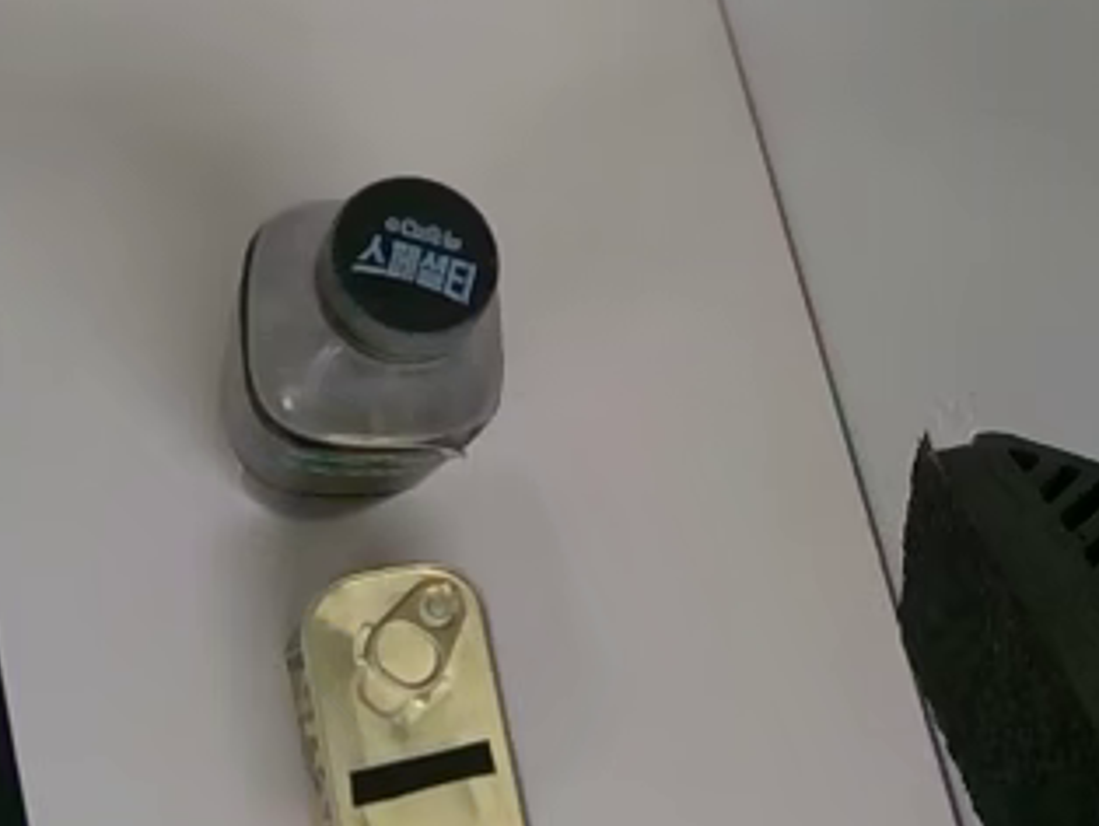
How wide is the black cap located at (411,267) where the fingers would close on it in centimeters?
3.7 cm

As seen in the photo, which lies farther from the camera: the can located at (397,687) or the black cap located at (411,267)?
the can

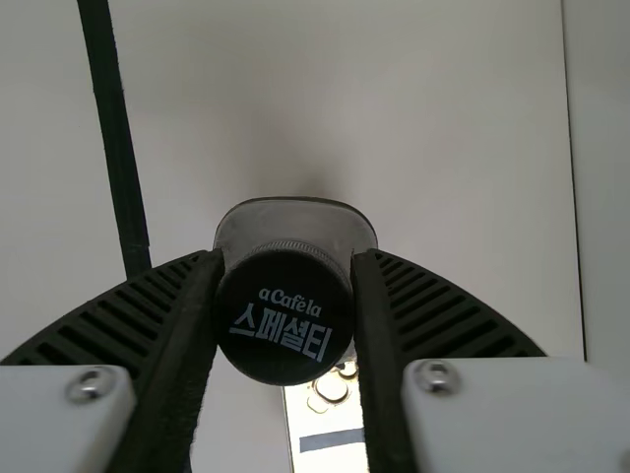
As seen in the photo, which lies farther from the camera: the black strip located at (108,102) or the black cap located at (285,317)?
the black strip

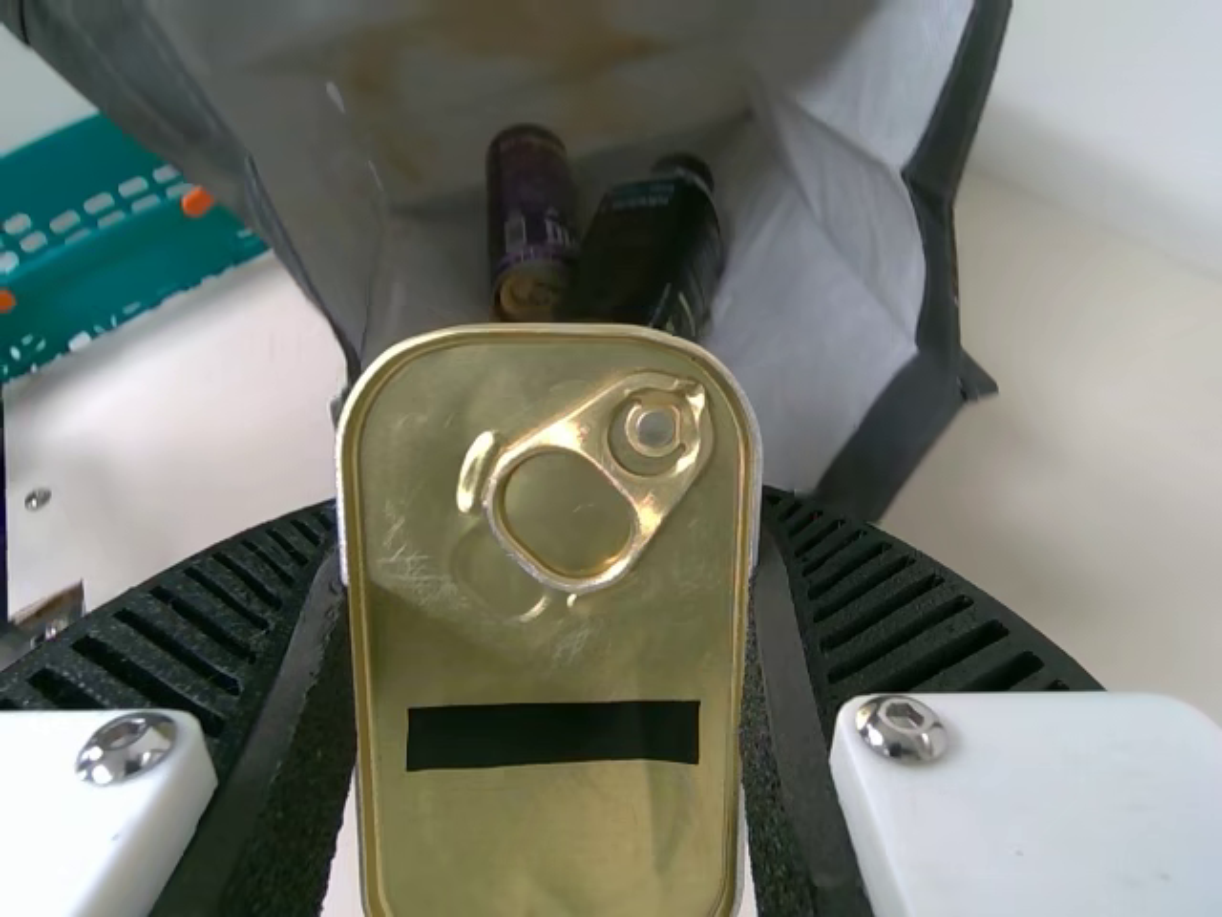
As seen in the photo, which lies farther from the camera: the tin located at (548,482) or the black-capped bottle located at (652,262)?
the black-capped bottle

